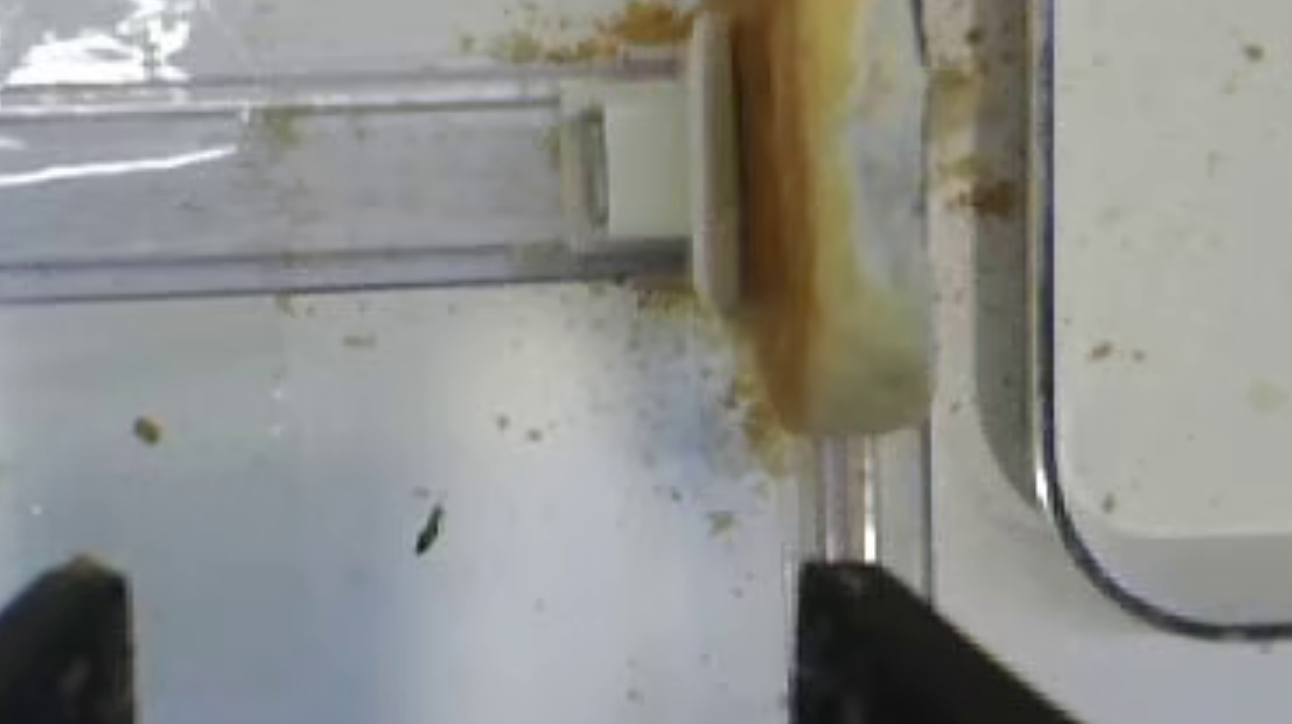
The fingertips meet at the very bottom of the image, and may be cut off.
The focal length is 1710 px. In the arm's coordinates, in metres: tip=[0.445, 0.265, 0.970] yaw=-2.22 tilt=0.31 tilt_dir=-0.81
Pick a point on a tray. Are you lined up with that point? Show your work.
Tray: at (1290, 550)
Where the gripper would land: (404, 398)
Gap right in the picture ≈ 0.142 m
Gap up in the picture ≈ -0.027 m
Picture right, in the arm's axes = (cos(yaw), sin(yaw)) = (cos(-2.22), sin(-2.22)) = (-0.605, -0.797)
Picture up, in the arm's axes = (-sin(yaw), cos(yaw)) = (0.797, -0.605)
Move = gap right × picture right + gap up × picture up = 0.142 × (-0.605, -0.797) + (-0.027) × (0.797, -0.605) = (-0.107, -0.097) m
New position = tip + move = (0.445, 0.265) + (-0.107, -0.097) = (0.338, 0.168) m
Length of the move = √((-0.107)² + (-0.097)²) = 0.144 m
Lined up (within 0.02 m)? 0.144 ≥ 0.02, so no
